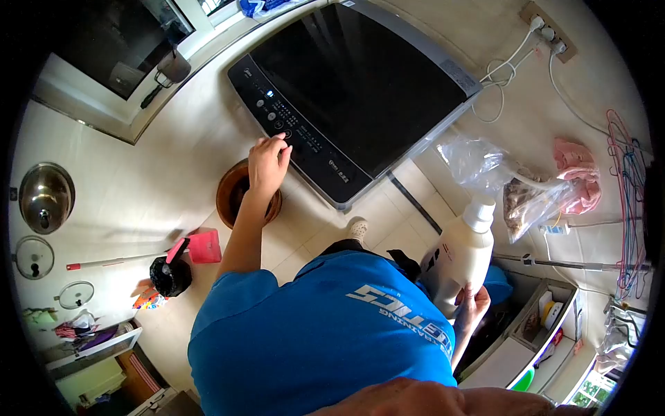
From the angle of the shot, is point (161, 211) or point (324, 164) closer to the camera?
point (324, 164)

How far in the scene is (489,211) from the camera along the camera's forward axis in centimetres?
30.3

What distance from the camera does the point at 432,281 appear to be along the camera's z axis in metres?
0.43

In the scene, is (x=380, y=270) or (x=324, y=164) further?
(x=324, y=164)

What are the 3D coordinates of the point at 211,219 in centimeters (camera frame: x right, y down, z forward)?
(-84.2, 3.3, 127.6)

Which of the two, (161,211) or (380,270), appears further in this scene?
(161,211)

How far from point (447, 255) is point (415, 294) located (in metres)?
0.13

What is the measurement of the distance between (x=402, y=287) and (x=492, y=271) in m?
1.25

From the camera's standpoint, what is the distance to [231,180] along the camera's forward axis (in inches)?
45.14

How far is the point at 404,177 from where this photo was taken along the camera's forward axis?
1.32m

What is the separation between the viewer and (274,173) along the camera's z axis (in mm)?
392

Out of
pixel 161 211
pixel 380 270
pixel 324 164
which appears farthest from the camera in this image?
pixel 161 211

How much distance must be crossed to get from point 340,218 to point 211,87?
1017mm

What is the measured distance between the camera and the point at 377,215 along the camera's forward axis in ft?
4.26

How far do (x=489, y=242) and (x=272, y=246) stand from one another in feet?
4.15

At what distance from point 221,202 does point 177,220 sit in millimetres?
322

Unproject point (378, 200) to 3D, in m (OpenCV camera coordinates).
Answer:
(0.272, -0.093, 1.320)

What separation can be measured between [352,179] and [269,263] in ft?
3.69

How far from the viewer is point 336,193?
434 mm

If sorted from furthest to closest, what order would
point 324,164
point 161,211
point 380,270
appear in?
point 161,211 > point 324,164 > point 380,270

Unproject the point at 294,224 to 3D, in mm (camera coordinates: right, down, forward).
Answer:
(-268, 61, 1379)

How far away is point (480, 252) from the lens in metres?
0.31

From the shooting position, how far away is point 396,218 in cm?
130.9
